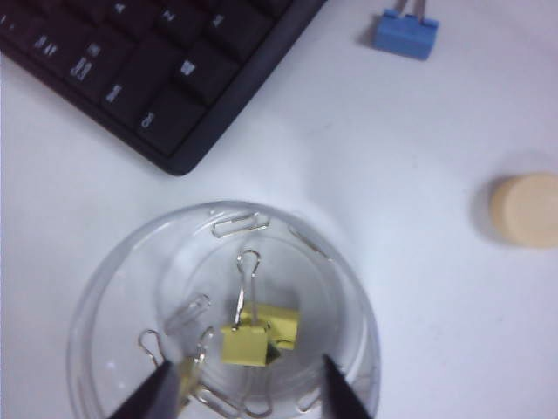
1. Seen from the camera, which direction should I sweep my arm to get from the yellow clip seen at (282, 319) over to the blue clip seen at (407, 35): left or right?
right
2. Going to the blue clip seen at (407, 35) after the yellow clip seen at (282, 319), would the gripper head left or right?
right
